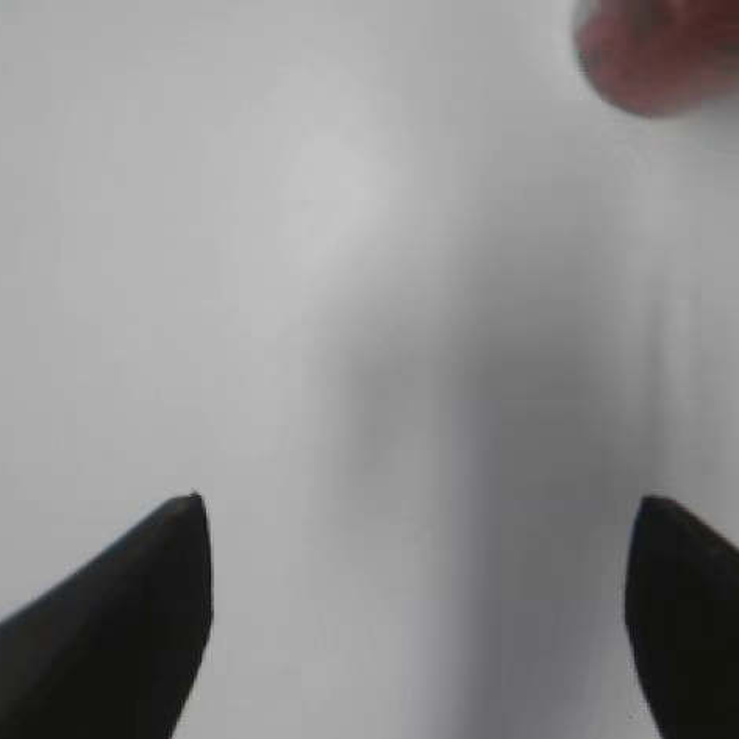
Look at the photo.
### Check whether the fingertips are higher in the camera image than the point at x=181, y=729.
Yes.

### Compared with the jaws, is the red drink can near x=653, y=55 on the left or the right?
It's right for the red drink can near x=653, y=55.

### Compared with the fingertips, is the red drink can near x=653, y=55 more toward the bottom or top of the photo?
The red drink can near x=653, y=55 is closer to the top edge than the fingertips.

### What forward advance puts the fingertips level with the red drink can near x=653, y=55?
It's 13.4 cm.

